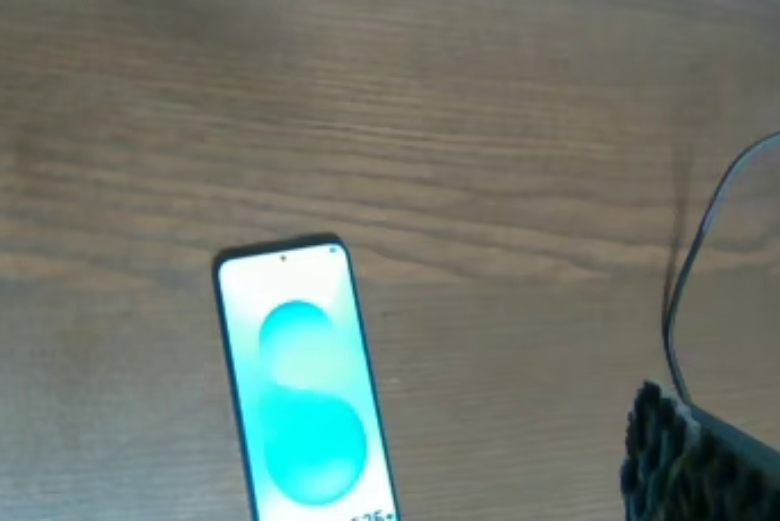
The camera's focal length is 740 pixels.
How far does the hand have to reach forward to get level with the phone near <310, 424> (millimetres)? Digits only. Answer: 210
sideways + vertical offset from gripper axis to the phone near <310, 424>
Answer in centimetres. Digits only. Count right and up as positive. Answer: [1.4, -20.5]
